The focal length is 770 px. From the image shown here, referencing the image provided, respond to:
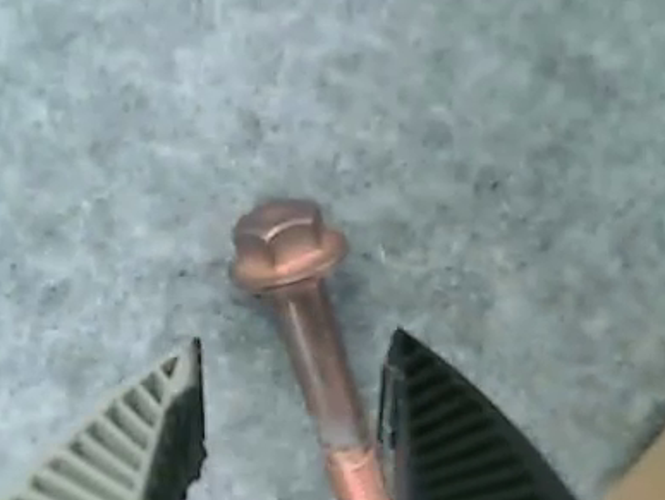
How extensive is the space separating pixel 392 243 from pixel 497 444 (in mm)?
46

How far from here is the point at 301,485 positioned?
14.4 centimetres

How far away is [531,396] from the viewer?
150 millimetres

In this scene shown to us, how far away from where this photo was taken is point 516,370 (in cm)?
14.8

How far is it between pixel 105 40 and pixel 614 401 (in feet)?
0.375

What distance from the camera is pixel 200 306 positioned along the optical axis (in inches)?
5.27

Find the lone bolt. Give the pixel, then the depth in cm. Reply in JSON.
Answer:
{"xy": [313, 359], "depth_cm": 13.2}

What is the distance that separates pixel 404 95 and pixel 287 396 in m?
0.057

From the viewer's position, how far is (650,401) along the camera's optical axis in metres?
0.154

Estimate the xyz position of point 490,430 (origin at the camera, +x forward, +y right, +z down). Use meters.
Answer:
(0.104, 0.021, 0.024)

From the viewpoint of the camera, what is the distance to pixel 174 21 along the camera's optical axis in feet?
0.403

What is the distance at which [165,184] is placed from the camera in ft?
0.422

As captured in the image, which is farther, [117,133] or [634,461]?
[634,461]

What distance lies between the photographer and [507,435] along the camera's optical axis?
4.05 inches

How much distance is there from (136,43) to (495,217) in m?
0.067

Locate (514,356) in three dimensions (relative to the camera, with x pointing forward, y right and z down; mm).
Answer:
(147, 34, 20)

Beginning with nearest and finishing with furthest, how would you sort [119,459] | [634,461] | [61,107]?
1. [119,459]
2. [61,107]
3. [634,461]

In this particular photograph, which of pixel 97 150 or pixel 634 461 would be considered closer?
pixel 97 150
